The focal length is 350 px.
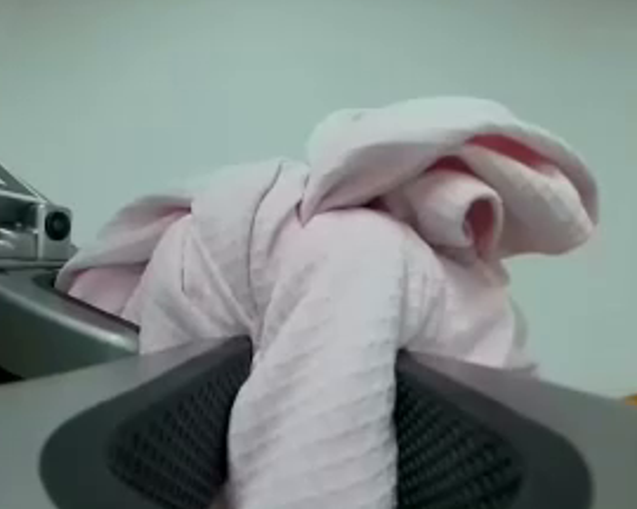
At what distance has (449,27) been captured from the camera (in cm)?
115.7

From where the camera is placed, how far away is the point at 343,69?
1.195 meters

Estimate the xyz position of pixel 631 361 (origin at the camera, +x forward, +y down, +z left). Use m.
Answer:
(1.058, 0.443, -1.098)

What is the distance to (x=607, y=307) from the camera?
108.3 cm

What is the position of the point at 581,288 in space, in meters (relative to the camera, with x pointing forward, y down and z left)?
(1.096, 0.157, -0.900)

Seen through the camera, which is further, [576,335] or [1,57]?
[1,57]

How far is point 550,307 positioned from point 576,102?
78.3cm

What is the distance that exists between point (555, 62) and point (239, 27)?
4.256ft

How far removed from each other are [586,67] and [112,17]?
6.880 ft

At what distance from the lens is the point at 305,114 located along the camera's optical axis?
120.5 cm

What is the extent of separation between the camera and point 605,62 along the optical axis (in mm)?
1090

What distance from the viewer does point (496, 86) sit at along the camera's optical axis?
1144mm

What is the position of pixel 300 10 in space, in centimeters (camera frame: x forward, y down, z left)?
(120.6, -96.3, 7.6)

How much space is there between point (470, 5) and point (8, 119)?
2.147 meters

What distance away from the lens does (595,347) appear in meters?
1.079

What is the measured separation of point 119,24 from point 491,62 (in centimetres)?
161.6

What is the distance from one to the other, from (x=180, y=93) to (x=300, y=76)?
1.573 feet

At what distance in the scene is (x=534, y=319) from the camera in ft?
3.646

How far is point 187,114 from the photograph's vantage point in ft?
4.052

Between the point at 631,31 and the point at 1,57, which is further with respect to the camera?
the point at 1,57
